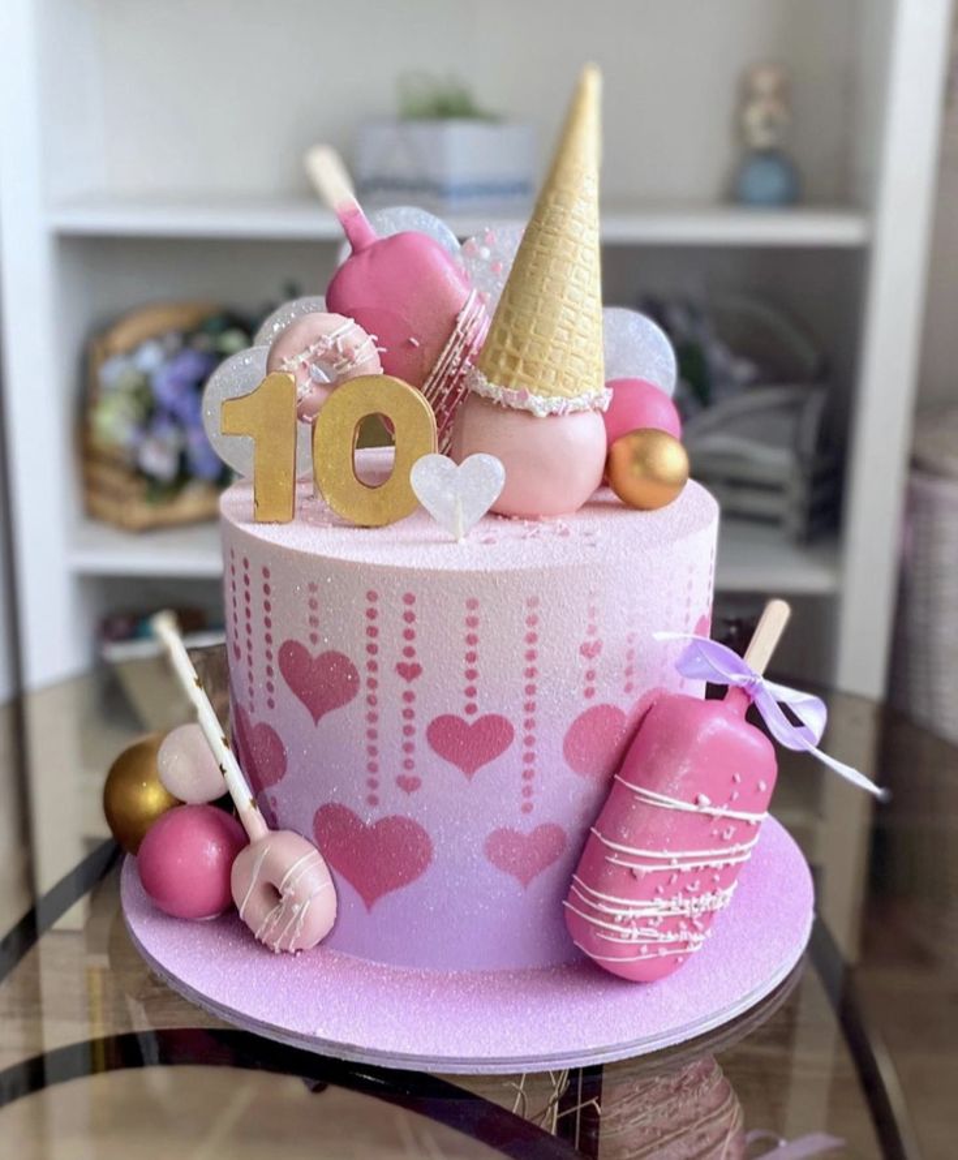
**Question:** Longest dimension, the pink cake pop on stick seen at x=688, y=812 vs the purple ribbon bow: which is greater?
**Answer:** The pink cake pop on stick.

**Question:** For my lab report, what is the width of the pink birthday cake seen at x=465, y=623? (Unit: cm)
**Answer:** ~20.3 cm.

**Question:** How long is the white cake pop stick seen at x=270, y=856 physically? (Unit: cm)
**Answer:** ~11.9 cm.

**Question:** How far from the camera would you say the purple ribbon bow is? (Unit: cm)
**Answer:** ~71.6 cm.

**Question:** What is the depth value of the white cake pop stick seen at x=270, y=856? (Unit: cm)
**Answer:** ~71.5 cm.

